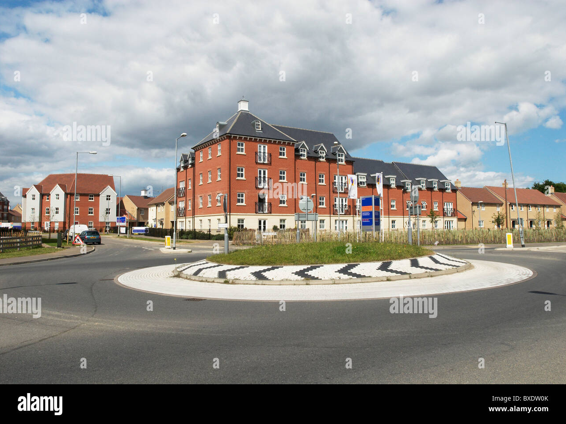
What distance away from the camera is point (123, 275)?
14.8m

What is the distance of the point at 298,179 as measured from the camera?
2056 inches

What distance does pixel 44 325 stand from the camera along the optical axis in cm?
699

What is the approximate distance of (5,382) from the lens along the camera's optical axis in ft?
14.0

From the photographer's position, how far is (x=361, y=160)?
64.9 metres

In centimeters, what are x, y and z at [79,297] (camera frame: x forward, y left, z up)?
(992, 516, -218)

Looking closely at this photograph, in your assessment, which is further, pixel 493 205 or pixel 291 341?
pixel 493 205

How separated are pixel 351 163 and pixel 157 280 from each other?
4790cm

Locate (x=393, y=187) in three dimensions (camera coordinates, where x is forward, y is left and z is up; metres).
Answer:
(64.37, -18.24, 4.05)

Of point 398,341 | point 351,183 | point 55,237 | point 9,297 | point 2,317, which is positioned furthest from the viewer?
point 55,237

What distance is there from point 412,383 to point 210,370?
2.28 meters

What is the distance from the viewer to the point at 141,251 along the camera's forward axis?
98.0 feet

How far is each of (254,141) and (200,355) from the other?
45129 mm

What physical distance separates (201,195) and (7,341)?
4791 cm

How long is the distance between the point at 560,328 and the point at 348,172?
171 ft

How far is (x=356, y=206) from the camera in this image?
5781 cm

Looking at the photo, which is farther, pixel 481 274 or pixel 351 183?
pixel 351 183

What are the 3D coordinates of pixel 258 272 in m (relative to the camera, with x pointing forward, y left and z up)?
(13.11, 0.81, -2.02)

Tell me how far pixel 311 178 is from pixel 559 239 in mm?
31241

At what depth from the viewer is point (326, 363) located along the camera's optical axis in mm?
4817

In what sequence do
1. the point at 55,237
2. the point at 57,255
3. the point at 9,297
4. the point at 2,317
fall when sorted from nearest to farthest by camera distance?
1. the point at 2,317
2. the point at 9,297
3. the point at 57,255
4. the point at 55,237

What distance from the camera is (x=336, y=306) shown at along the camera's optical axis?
8579mm

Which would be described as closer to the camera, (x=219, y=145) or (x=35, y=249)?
(x=35, y=249)
